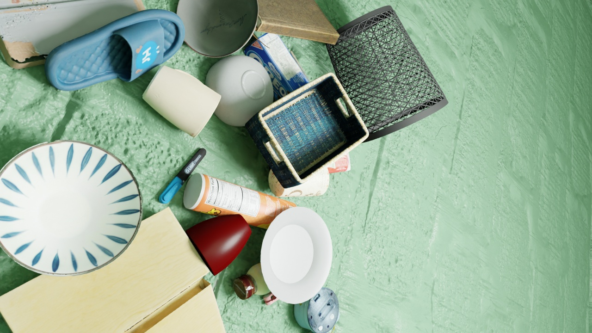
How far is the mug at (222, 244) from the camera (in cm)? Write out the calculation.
Edges: (198, 253), (246, 221)
Physical span across the view ~ 9.7 cm
Span in the image = sqrt((246 - 198)**2 + (253 - 221)**2) = 58 px
Focal length ~ 420 px
Depth = focal length * physical span / span in the image = 420 * 9.7 / 58 = 70.2 cm
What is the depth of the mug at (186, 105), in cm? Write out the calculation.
Edges: (152, 78), (210, 119)
Physical span across the view ~ 11.6 cm
Span in the image = sqrt((210 - 152)**2 + (119 - 78)**2) = 71 px
Depth = focal length * physical span / span in the image = 420 * 11.6 / 71 = 68.6 cm
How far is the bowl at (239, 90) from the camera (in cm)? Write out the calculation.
Edges: (239, 54), (239, 126)
Physical span across the view ~ 13.3 cm
Span in the image = 126 - 54 = 72 px
Depth = focal length * physical span / span in the image = 420 * 13.3 / 72 = 77.6 cm
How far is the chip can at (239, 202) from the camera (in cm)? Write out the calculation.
Edges: (190, 177), (294, 206)
Physical span across the view ~ 19.5 cm
Span in the image = sqrt((294 - 190)**2 + (206 - 177)**2) = 108 px
Depth = focal length * physical span / span in the image = 420 * 19.5 / 108 = 75.8 cm
